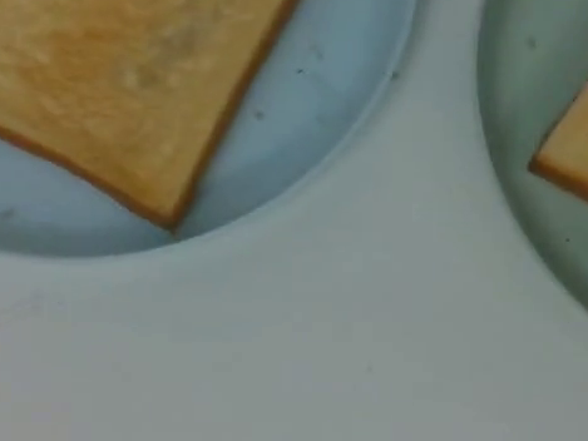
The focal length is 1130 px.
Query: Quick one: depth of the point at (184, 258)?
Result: 0.319 m
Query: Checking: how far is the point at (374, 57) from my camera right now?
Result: 0.323 m
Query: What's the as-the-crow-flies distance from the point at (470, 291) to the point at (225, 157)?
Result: 0.079 m
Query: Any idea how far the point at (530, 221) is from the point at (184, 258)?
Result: 0.097 m
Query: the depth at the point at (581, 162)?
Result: 0.298 m
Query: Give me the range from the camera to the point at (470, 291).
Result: 0.313 m
